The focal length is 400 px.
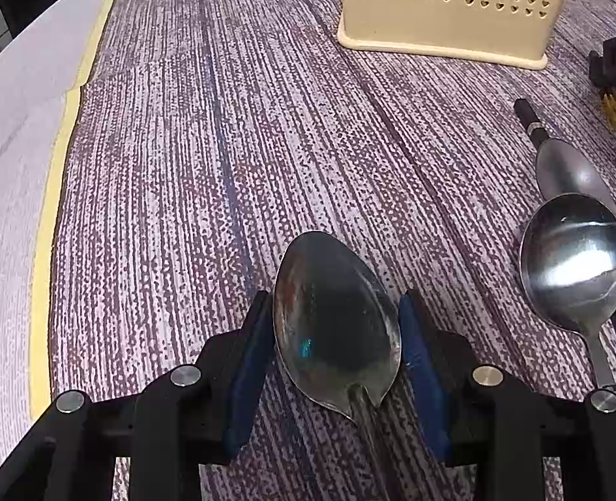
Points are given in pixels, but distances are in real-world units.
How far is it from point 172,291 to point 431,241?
9.6 cm

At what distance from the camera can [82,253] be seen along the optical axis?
14.9cm

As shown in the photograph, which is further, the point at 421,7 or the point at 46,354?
the point at 421,7

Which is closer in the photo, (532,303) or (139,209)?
(532,303)

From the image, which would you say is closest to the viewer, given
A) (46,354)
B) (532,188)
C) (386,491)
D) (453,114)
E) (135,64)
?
(386,491)

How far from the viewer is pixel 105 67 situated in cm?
22.4

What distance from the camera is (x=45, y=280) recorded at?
5.64 inches

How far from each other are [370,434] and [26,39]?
42.0 cm

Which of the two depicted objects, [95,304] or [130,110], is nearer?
[95,304]

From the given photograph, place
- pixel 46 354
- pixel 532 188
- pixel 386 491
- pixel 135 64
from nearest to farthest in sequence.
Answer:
pixel 386 491, pixel 46 354, pixel 532 188, pixel 135 64

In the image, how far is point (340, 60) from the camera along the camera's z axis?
20.3cm

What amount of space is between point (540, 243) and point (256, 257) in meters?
0.099

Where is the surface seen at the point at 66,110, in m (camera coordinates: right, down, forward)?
(-0.151, -0.080, 0.203)

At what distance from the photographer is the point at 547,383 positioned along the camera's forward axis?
0.360 ft

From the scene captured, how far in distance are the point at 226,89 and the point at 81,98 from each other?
0.099m

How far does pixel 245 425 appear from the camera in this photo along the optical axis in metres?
0.081

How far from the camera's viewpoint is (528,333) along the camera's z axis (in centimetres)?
12.0

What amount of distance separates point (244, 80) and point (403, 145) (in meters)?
0.095

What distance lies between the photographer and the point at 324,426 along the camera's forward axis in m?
0.113

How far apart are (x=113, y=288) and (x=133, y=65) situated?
0.158 meters

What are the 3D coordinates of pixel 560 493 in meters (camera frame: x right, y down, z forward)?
(0.075, 0.080, 0.090)

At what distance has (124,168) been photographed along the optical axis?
17.2 cm

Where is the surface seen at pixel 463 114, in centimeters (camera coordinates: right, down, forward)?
(7.5, -6.5, 17.6)
